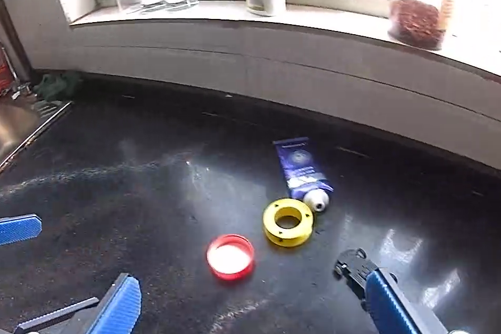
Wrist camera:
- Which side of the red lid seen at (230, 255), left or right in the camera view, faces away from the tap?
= right
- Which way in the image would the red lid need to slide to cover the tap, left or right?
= left
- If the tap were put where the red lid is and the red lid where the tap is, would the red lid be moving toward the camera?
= no
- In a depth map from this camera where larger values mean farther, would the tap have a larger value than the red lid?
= yes
